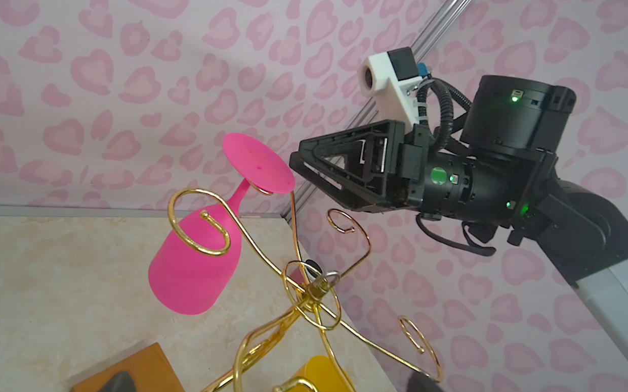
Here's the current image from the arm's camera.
(1) Taking depth into account, what's the distance between pixel (308, 3) and pixel (56, 20)? Tell me briefly.
Solution: Going straight from pixel (308, 3) to pixel (56, 20) covers 390 mm.
(2) Taking depth into account, what's the distance between pixel (390, 18) and pixel (47, 165)? Tell me briefly.
Solution: Going straight from pixel (390, 18) to pixel (47, 165) covers 702 mm.
(3) Taking depth into account, what's the distance between pixel (546, 180) and pixel (617, 172)? Tell me briefly.
Solution: Going straight from pixel (546, 180) to pixel (617, 172) covers 490 mm.
(4) From this vantage point, how far off is pixel (253, 85)? Use a full sentence.
Solution: The distance between the camera and pixel (253, 85) comes out to 639 mm.
(5) What distance separates pixel (617, 172) from the camera? Tell me briefly.
Solution: The distance from the camera to pixel (617, 172) is 681 mm.
